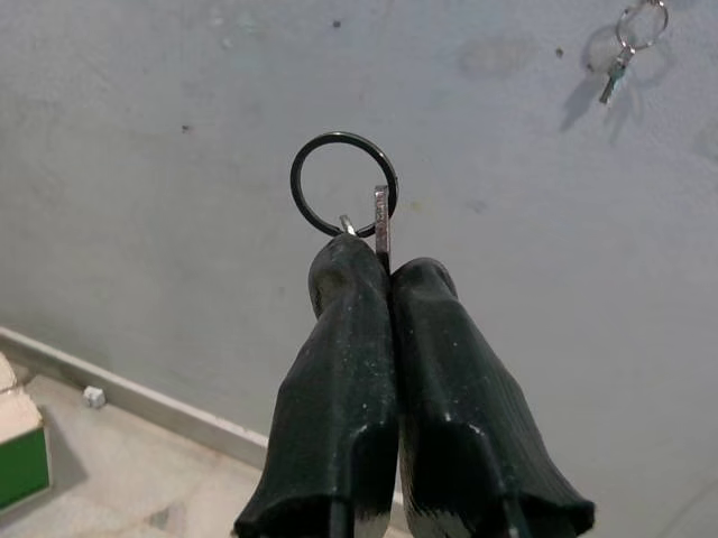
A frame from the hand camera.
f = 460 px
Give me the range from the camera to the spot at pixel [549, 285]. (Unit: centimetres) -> That's 56.8 centimetres.
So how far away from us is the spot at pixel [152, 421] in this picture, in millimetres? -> It's 928 millimetres away.
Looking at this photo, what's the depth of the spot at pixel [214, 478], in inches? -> That's 34.2 inches.
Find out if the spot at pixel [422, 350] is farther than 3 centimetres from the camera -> Yep.
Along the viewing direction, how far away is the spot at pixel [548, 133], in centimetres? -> That's 49.4 centimetres.
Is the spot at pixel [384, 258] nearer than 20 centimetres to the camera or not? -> Yep.
